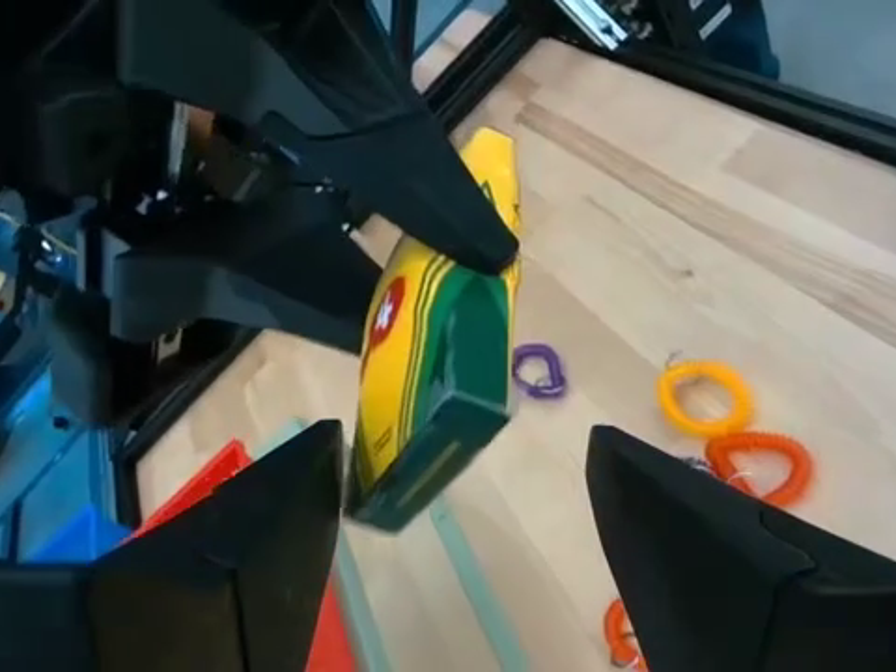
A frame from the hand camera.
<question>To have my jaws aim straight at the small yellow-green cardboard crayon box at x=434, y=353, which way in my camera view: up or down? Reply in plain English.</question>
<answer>To aim directly at the small yellow-green cardboard crayon box at x=434, y=353, the end effector must shift, in its own camera frame, up.</answer>
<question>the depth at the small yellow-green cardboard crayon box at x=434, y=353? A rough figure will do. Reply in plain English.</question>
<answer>From the viewpoint of this photo, the small yellow-green cardboard crayon box at x=434, y=353 is 11 centimeters away.</answer>
